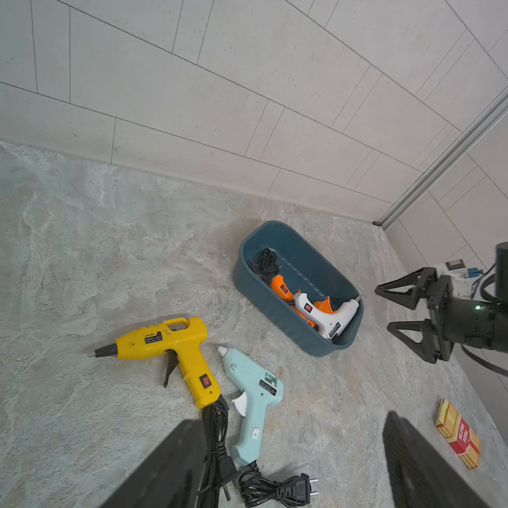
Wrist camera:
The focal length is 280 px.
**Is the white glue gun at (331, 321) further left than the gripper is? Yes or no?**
No

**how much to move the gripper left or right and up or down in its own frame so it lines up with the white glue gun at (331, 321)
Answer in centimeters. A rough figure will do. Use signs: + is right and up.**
[6, -22]

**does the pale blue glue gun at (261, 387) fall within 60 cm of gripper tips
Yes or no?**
Yes

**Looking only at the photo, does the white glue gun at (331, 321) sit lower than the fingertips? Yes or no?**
No

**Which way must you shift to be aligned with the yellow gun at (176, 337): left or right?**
left

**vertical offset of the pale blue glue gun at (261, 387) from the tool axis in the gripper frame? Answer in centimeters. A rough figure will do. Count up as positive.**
-22

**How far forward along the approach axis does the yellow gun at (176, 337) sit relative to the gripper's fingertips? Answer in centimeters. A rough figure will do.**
22

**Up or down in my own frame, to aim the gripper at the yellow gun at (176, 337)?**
down

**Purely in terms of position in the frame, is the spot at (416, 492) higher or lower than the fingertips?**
Lower

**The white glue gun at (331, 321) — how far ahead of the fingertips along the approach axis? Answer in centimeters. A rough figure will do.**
34

